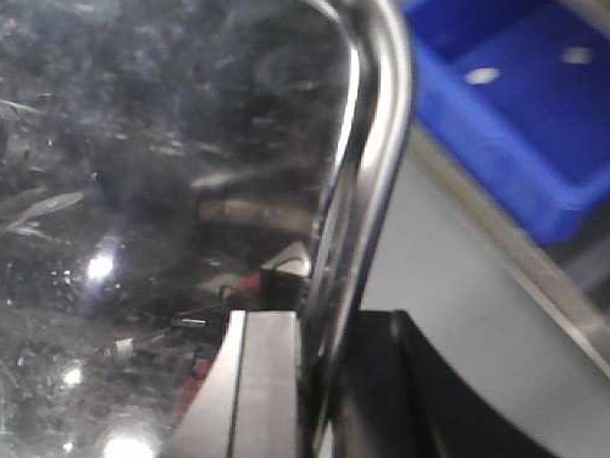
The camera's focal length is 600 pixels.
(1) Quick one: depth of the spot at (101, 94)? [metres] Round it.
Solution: Around 0.16 metres
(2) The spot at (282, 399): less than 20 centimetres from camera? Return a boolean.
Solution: True
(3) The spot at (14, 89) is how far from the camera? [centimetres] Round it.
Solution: Around 16 centimetres
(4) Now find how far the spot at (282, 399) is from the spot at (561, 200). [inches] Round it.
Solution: Around 30 inches
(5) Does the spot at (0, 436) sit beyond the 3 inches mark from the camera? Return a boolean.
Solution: True
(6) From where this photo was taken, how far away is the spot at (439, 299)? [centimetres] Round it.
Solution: Around 100 centimetres
